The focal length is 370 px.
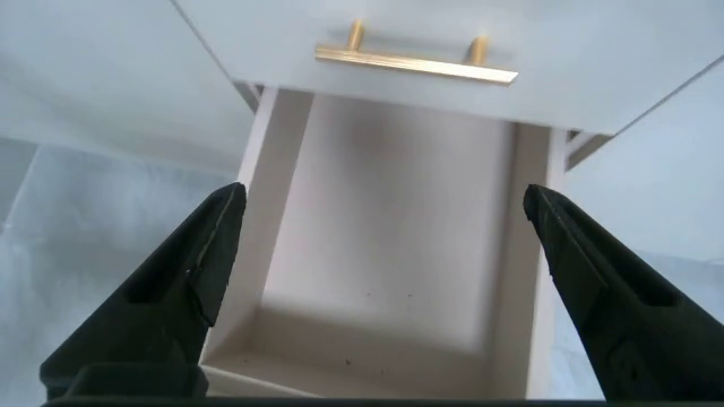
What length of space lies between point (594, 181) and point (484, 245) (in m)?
0.174

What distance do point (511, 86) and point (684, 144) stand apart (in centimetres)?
21.2

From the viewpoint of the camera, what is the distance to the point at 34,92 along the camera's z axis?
0.520 m

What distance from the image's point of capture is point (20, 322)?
0.950 metres

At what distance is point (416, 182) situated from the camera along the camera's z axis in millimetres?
554

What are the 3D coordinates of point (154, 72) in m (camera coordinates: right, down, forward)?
(-0.225, -0.142, 0.406)

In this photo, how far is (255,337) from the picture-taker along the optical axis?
1.667 feet

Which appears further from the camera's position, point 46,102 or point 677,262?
point 677,262

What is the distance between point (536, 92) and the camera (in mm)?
330

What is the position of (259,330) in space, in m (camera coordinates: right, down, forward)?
(-0.138, 0.178, 0.511)

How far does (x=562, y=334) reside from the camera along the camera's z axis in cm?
77.2

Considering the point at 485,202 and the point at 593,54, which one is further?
the point at 485,202

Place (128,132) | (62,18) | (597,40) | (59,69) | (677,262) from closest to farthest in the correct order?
1. (597,40)
2. (62,18)
3. (59,69)
4. (128,132)
5. (677,262)

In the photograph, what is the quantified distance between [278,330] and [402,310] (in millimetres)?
172

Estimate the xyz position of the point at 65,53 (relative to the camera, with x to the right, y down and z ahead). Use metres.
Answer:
(-0.319, -0.160, 0.399)

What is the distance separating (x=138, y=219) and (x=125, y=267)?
0.126m

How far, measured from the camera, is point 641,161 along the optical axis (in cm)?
43.1

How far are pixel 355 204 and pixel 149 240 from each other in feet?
2.226

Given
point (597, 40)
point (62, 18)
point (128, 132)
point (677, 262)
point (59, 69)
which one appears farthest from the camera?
point (677, 262)

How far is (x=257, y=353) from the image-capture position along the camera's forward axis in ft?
1.602

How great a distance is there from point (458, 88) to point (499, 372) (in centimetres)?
33.3

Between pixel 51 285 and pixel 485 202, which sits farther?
pixel 51 285

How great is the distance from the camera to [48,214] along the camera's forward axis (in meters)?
0.998
